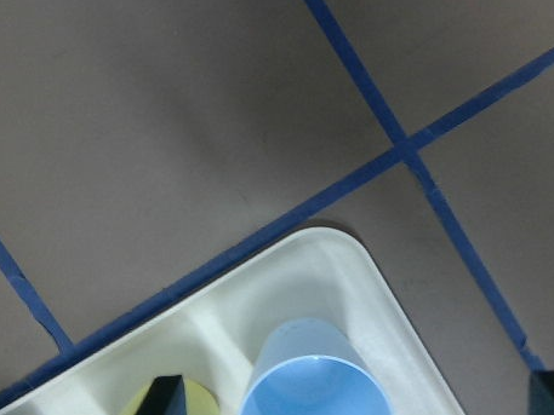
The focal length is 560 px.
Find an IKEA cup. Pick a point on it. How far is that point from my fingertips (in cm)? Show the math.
Where the fingertips would meet: at (353, 384), depth ≈ 16.0 cm
IKEA cup: at (315, 411), depth ≈ 32.5 cm
Ahead = object depth - fingertip depth = 32.5 - 16.0 = 16.5 cm
Right of the fingertips ≈ -1.0 cm
Down from the fingertips ≈ 7.6 cm
Straight-line distance = √(ahead² + right² + down²) = √(16.5² + (-1.0)² + 7.6²) = 18.2 cm
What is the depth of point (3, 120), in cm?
31.8
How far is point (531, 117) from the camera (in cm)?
34.0
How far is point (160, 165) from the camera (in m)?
0.327
